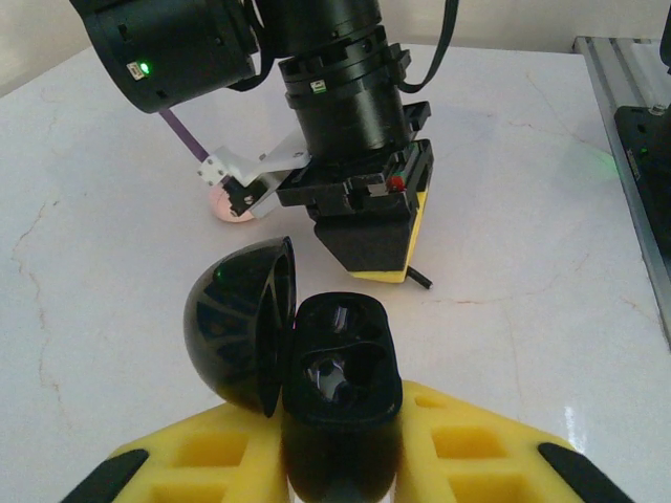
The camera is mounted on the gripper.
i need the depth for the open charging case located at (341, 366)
roughly 7.8 cm
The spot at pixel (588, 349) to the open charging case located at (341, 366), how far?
roughly 22.8 cm
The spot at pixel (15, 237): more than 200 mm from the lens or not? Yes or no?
yes
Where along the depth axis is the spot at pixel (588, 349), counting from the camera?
roughly 24.5 cm
